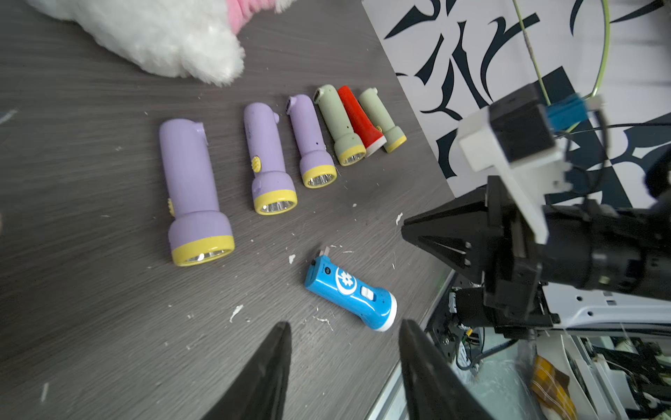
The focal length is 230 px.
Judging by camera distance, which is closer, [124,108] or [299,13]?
[124,108]

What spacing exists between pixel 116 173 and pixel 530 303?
33.8cm

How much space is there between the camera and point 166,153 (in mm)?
197

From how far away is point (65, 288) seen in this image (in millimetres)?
159

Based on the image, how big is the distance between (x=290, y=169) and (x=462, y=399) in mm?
286

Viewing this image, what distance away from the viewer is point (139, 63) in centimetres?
20.3

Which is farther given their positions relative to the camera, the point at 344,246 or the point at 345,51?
the point at 345,51

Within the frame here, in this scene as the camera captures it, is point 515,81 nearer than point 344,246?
No

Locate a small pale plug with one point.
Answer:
(325, 251)

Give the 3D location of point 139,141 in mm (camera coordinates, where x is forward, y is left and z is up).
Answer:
(213, 184, 51)

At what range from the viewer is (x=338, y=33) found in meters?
0.52

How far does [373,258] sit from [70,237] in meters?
0.32

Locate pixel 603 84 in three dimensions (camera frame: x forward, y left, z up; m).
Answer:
(0.468, -0.523, 0.220)

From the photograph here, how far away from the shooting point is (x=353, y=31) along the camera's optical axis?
0.57m

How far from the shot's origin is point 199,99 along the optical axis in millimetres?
262

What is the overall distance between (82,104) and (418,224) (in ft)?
1.00

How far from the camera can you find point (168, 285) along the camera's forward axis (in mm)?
194

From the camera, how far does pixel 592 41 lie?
462mm
